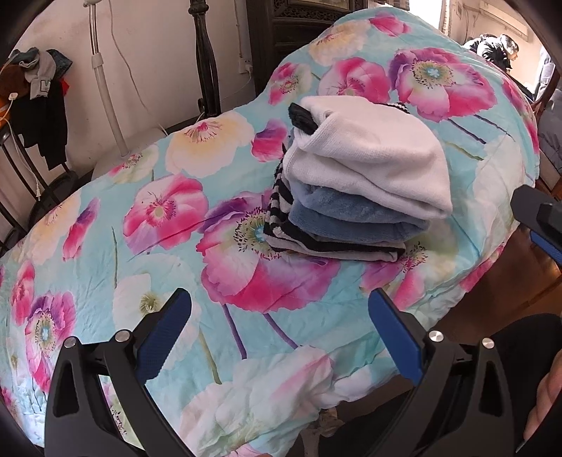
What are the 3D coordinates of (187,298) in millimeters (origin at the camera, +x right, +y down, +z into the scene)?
(-49, 36, 103)

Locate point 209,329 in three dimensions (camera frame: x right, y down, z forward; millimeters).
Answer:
(-95, 134, 261)

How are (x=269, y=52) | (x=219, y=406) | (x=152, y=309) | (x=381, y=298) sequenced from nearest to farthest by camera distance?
(x=381, y=298)
(x=219, y=406)
(x=152, y=309)
(x=269, y=52)

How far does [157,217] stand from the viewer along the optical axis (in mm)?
384

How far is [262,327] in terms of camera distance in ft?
0.859

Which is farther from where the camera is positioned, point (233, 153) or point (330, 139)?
point (233, 153)

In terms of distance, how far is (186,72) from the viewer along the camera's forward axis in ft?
2.227

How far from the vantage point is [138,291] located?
29.3cm

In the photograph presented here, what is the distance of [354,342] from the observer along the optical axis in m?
0.191

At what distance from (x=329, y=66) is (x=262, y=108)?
0.786 feet

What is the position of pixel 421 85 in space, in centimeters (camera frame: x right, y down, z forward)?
(28.6, -29.0, 28.8)

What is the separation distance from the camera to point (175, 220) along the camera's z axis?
379mm

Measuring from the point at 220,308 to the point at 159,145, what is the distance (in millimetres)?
454

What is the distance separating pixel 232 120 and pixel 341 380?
61.5 cm

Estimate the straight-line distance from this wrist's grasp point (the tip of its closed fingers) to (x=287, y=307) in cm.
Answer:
16.3

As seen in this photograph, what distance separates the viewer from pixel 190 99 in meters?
0.785

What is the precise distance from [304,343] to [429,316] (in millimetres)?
161

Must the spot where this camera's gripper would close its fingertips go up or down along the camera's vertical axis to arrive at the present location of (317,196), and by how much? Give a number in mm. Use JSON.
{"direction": "up", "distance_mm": 68}

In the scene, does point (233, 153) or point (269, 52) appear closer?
point (233, 153)

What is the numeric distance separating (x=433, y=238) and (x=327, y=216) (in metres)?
0.180

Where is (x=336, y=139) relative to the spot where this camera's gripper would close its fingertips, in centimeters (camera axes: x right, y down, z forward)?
(4.5, -10.6, 2.4)

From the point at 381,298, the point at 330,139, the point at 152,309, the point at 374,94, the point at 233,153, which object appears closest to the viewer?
the point at 381,298

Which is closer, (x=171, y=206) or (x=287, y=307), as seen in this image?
(x=287, y=307)

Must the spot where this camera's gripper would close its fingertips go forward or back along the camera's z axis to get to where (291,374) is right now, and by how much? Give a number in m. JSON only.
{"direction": "forward", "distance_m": 0.038}

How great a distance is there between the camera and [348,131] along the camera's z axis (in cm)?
15.4

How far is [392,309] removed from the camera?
84 millimetres

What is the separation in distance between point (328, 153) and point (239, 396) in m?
0.254
